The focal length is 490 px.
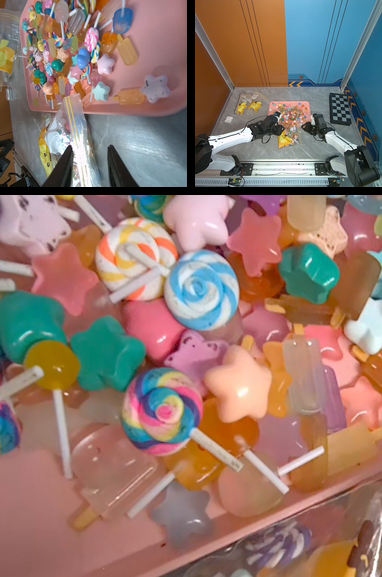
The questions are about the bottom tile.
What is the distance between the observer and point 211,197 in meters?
0.192

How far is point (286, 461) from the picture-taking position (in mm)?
179

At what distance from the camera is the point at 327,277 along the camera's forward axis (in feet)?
0.607

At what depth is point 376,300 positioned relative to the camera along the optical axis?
20.0 cm

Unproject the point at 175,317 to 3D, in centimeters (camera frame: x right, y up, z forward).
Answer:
(-0.3, 2.2, 19.0)

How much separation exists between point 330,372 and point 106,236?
92mm

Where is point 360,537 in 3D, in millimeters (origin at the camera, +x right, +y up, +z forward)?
(53, -45, 146)

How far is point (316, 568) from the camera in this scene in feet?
0.468

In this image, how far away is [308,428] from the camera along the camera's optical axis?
0.593 feet

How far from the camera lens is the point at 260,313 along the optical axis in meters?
0.198

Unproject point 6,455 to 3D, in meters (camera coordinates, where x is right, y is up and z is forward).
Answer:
(-0.056, -0.023, 0.184)

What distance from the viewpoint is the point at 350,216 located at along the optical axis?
0.675 feet

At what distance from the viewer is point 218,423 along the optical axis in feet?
0.575
